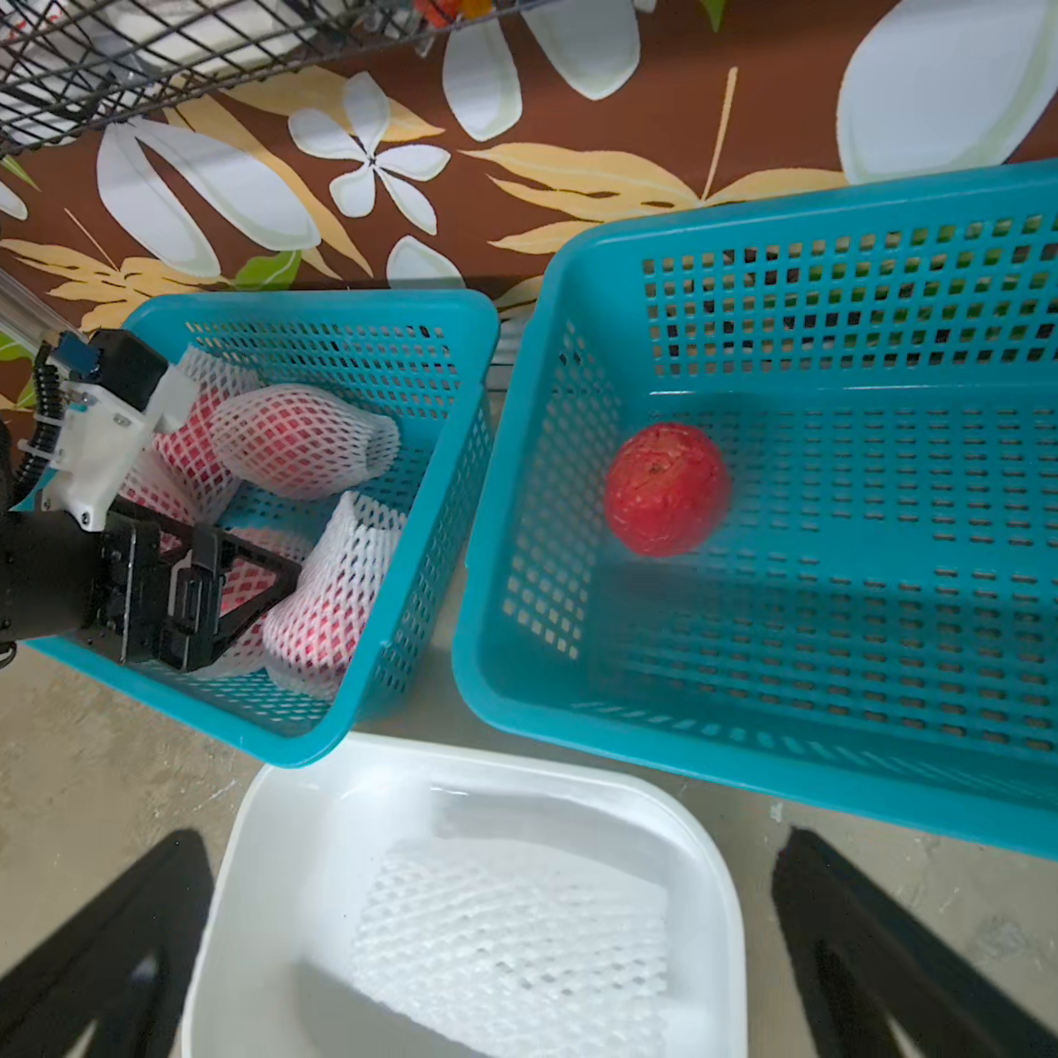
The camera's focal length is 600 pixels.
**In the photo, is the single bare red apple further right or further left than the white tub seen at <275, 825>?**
Right

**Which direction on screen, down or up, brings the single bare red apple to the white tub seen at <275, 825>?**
Down

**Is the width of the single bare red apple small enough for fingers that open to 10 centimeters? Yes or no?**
Yes

